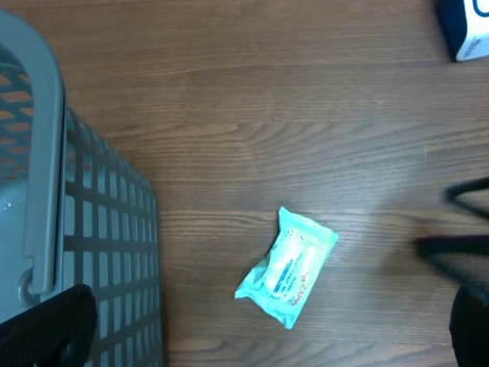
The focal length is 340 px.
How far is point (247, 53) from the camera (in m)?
0.495
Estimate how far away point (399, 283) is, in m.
0.419
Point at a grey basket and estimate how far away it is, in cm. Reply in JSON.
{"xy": [46, 203], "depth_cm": 17.1}
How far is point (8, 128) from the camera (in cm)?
32.1
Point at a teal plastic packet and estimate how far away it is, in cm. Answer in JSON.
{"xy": [277, 284], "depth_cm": 39.8}
